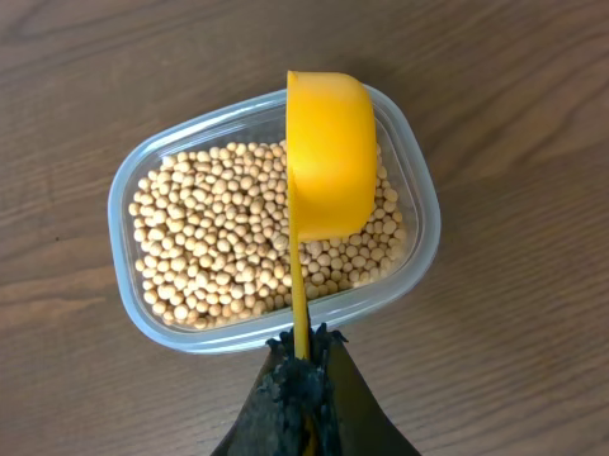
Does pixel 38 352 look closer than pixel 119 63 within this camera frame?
Yes

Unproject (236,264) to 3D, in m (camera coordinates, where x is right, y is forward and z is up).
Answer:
(-0.034, 0.208, -0.018)

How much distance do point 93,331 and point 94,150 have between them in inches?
5.21

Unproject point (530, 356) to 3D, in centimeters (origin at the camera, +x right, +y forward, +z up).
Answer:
(12.9, 23.7, -7.4)

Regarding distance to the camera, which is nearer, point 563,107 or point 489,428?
point 489,428

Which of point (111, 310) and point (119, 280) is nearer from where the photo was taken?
point (119, 280)

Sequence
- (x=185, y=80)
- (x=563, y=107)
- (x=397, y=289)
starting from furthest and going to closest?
1. (x=185, y=80)
2. (x=563, y=107)
3. (x=397, y=289)

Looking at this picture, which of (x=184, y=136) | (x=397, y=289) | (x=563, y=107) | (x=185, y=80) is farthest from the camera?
(x=185, y=80)

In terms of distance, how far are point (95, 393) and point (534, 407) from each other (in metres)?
0.27

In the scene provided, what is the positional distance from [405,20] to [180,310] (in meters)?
0.25

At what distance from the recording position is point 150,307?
0.660ft

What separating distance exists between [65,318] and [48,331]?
14 mm

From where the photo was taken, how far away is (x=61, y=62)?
0.33 metres

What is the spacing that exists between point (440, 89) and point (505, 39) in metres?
0.06

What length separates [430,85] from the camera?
28.2 cm

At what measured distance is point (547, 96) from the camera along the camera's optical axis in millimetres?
270

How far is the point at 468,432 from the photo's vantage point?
0.23 metres

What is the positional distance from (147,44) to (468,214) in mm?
270

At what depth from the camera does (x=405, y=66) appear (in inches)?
11.31

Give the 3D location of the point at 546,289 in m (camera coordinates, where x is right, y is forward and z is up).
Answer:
(0.142, 0.244, -0.036)

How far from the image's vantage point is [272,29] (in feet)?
1.01

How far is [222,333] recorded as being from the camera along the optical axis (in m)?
0.19

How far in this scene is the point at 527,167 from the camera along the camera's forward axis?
0.26 metres
